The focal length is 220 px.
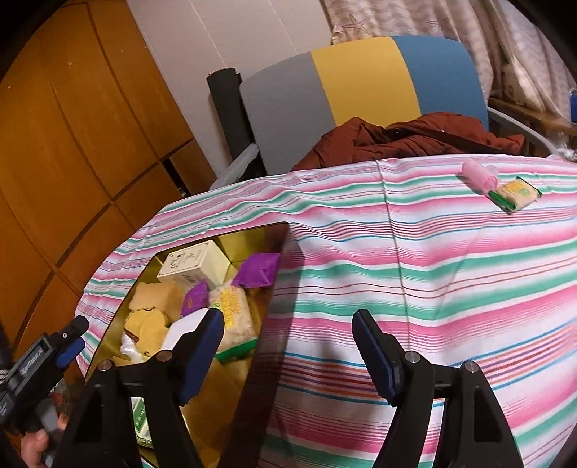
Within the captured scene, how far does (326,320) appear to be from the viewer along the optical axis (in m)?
0.19

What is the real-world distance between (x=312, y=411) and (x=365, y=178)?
1.129 feet

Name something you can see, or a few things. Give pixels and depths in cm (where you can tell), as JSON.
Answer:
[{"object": "purple packet", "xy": [258, 270], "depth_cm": 23.6}, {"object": "brown jacket", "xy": [404, 140], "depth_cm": 42.5}, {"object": "carton", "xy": [195, 263], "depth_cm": 26.7}, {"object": "gold box", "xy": [252, 238], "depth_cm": 27.7}, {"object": "green-yellow packet", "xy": [514, 194]}, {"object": "rice-cracker pack", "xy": [234, 317], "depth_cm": 21.4}]

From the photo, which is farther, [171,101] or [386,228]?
[171,101]

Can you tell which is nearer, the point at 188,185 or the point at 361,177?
the point at 361,177

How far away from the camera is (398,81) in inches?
23.74

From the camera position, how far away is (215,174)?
143.3cm

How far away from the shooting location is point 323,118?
794 millimetres

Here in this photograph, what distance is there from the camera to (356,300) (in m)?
0.20

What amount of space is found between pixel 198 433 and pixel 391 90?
1054 millimetres

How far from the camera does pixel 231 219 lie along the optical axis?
0.42 meters

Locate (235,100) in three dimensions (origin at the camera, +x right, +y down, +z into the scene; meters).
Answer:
(-0.262, -0.767, 0.916)

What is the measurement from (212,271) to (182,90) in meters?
1.37

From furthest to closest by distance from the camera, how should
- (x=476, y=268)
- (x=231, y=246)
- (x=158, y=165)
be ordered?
(x=158, y=165), (x=231, y=246), (x=476, y=268)

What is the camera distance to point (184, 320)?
0.21 m

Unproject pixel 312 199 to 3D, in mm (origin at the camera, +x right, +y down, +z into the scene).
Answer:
(41, -83, 346)

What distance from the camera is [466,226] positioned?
0.20 m

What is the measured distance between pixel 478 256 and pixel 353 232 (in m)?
0.15
